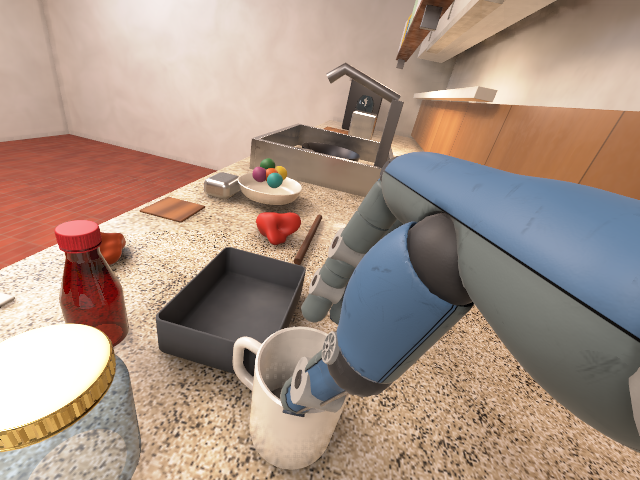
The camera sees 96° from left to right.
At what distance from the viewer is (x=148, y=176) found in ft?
10.313

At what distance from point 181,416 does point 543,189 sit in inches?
13.74

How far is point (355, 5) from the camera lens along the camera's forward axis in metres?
2.753

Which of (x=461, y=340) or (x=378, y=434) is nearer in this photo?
(x=378, y=434)

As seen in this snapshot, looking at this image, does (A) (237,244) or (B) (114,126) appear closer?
(A) (237,244)

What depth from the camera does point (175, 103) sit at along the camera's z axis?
11.375 feet

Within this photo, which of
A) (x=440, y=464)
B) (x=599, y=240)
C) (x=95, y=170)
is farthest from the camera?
(x=95, y=170)

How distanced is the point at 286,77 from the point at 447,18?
197.5cm

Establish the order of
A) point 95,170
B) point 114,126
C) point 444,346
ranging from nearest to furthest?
point 444,346
point 95,170
point 114,126

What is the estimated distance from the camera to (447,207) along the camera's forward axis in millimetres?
113

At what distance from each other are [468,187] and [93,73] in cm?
481.2

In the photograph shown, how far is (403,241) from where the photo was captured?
0.385ft

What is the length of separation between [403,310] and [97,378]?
19.4 centimetres

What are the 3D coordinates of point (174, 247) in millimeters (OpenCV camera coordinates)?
(-273, 14, 542)

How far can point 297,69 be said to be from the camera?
3077 millimetres

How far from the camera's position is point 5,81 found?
122.16 inches

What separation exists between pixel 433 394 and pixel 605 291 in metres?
0.371

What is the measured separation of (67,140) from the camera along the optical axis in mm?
3662

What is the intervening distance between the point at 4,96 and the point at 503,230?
4868mm

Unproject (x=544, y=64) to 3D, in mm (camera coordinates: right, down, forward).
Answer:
(941, -736, 1211)

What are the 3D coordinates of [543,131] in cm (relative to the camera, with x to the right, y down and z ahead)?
(58.2, -28.3, 75.2)

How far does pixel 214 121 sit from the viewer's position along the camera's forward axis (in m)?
3.477

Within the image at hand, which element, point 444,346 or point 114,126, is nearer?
point 444,346
